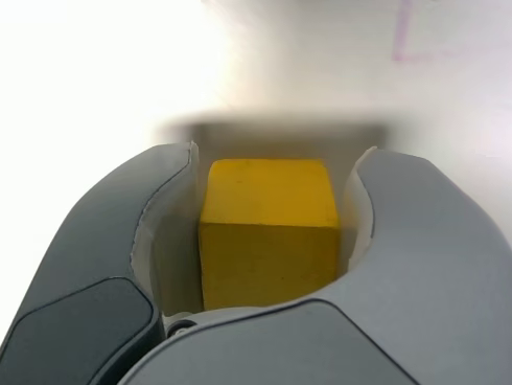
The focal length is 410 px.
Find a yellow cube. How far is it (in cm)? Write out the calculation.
Location: (269, 228)
Edge pixels: (199, 235), (337, 227)
Size in the image = sqrt((337 - 199)^2 + (235 - 227)^2) = 138 px
Physical size ≈ 3.9 cm
Distance from the camera = focal length * physical size / size in the image = 410 * 3.9 / 138 = 11.6 cm
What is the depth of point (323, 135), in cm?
15.5
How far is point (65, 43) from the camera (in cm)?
14.7
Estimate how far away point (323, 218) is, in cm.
11.4
